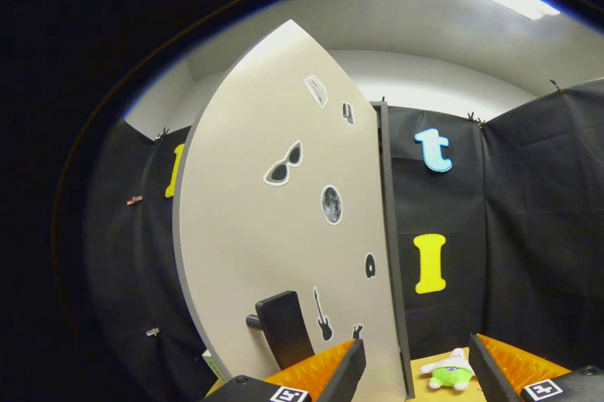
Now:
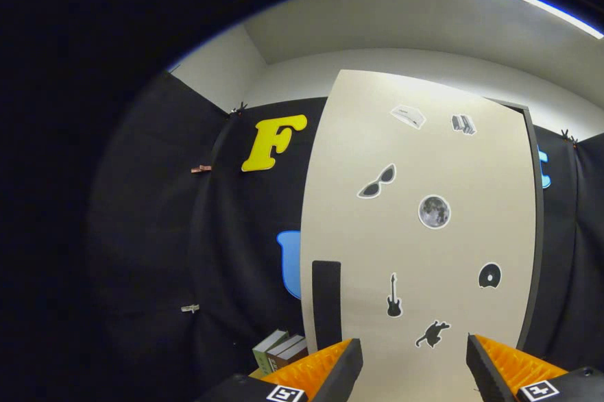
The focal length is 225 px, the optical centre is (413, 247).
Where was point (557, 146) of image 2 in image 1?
[462, 129]
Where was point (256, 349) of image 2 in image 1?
[206, 357]
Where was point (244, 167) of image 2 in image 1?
[167, 193]
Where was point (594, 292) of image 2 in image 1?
[513, 265]
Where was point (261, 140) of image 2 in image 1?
[178, 164]
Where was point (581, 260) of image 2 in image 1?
[494, 236]
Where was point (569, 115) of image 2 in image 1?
[478, 97]
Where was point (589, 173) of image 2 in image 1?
[494, 151]
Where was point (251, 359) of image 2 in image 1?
[213, 373]
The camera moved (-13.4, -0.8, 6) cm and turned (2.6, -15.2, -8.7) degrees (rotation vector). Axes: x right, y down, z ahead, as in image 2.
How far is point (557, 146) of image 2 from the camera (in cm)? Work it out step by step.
Match in image 1: (462, 129)
Lens distortion: too large to triangulate
Estimated depth ≈ 87.9 cm
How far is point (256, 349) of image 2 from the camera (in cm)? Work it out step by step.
Match in image 1: (206, 357)
Lens distortion: too large to triangulate
Estimated depth ≈ 41.7 cm
